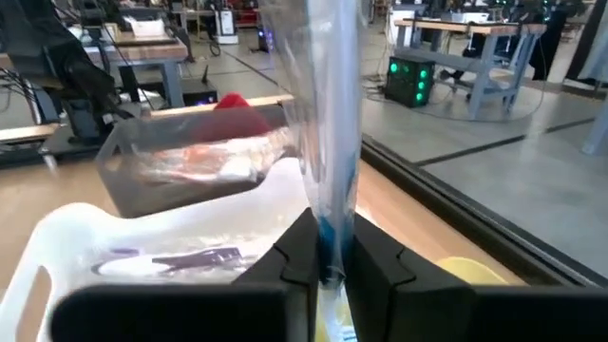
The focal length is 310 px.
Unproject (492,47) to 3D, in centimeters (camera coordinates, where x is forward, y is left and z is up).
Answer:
(277.4, -172.1, 110.8)

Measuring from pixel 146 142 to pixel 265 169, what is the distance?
175mm

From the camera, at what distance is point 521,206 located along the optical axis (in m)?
1.806

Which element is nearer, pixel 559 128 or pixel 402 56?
pixel 559 128

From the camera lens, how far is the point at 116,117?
48.3 cm

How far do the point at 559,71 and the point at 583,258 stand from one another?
3.777m

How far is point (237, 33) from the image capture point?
5286mm

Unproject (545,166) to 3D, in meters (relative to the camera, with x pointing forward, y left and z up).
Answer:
(2.219, -1.764, 0.017)

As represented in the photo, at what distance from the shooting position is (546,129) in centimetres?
282.0

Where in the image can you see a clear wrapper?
(327, 113)

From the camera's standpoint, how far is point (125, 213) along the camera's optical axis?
301 mm

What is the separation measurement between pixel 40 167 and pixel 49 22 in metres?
0.197

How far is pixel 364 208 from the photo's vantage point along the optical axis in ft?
1.138

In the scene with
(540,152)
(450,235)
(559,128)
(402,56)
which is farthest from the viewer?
(402,56)

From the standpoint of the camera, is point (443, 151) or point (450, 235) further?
point (443, 151)

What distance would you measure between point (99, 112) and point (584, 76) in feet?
17.255

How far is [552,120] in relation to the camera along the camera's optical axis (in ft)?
9.956

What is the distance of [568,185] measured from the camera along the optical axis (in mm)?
1993
